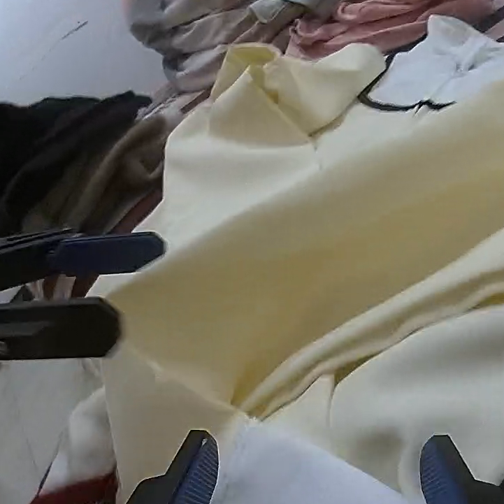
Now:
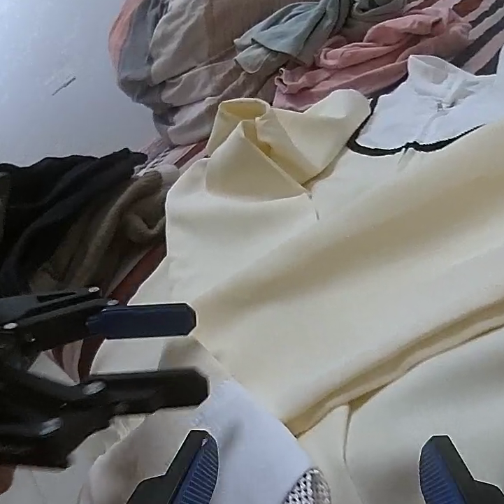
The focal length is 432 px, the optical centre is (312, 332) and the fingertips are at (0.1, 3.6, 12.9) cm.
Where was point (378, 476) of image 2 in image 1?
[363, 447]
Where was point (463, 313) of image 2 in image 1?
[467, 278]
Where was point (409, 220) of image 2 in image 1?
[416, 178]
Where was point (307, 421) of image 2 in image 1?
[291, 390]
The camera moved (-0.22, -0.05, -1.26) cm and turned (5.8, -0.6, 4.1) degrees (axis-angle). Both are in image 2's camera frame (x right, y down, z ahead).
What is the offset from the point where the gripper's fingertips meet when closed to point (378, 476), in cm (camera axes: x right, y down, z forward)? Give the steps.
Match in image 1: (363, 447)
Lens distortion: too large to triangulate
Depth by eye ≈ 14.1 cm
Right of the camera ≈ 2.3 cm
Down from the camera ≈ 4.9 cm
From the fingertips = (right, down, depth) − fingertips = (2.3, 4.9, 14.1) − (0.1, 3.6, 12.9) = (2.2, 1.3, 1.2) cm
Is that point where the fingertips would close? maybe
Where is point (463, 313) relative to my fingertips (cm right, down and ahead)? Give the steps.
Match in image 1: (467, 278)
Lens distortion: small
With the camera's turn undone = (467, 278) rotated by (-5.8, 0.6, -4.1) degrees = (468, 311)
Disparity in x = 468 − 463 = 5 px, too small to triangulate
Depth by eye ≈ 16.4 cm
Right of the camera ≈ 6.0 cm
Down from the camera ≈ -0.8 cm
From the fingertips = (right, down, depth) − fingertips = (6.0, -0.8, 16.4) − (0.1, 3.6, 12.9) = (5.9, -4.4, 3.5) cm
Is that point where the fingertips would close? no
